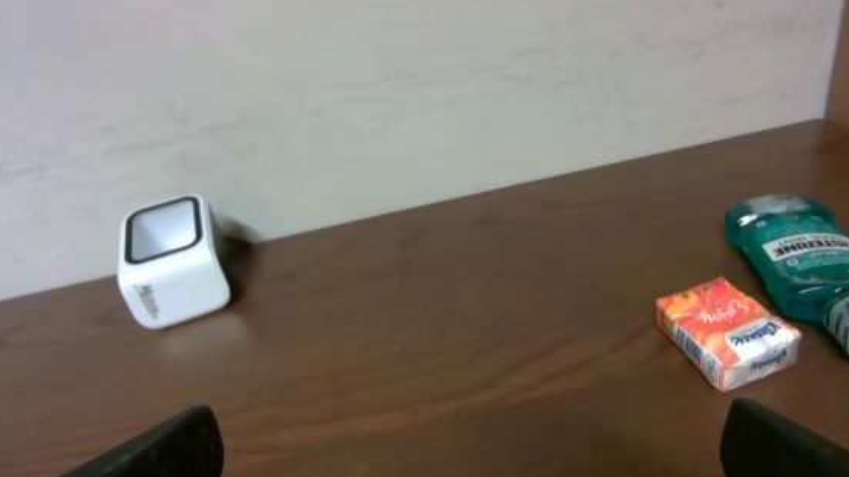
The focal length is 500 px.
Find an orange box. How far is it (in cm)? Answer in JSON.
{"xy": [730, 333], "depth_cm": 30.2}
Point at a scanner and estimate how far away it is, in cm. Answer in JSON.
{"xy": [172, 263], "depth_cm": 44.1}
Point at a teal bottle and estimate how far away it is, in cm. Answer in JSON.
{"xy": [819, 272], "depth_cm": 32.4}
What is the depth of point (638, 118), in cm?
59.6
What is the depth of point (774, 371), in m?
0.302
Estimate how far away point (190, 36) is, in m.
0.482
